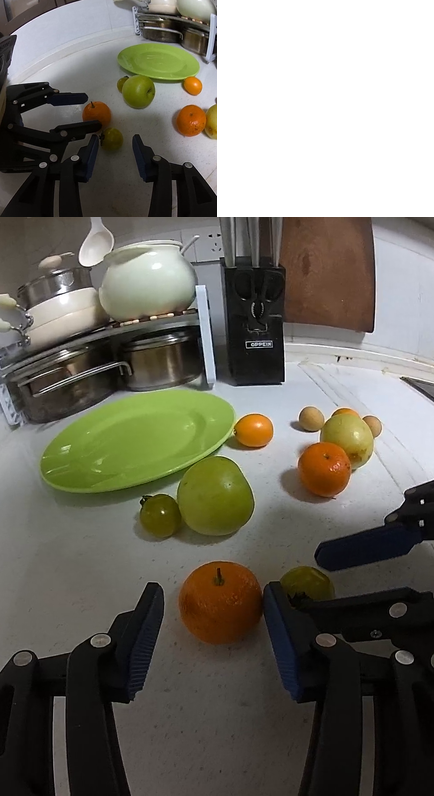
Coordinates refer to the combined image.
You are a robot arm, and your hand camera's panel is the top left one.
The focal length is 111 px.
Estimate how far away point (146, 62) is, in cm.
26.0
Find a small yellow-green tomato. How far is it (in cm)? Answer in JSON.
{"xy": [112, 140], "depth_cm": 12.0}
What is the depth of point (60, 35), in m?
0.371
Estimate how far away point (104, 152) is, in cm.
13.5
